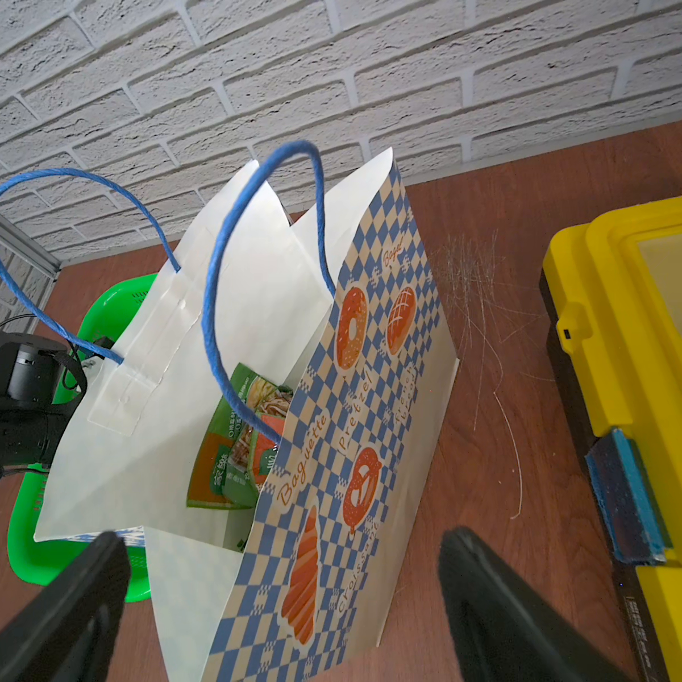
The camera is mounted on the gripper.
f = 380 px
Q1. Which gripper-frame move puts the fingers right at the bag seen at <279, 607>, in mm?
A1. 5 millimeters to the left, 110 millimeters down, 52 millimeters forward.

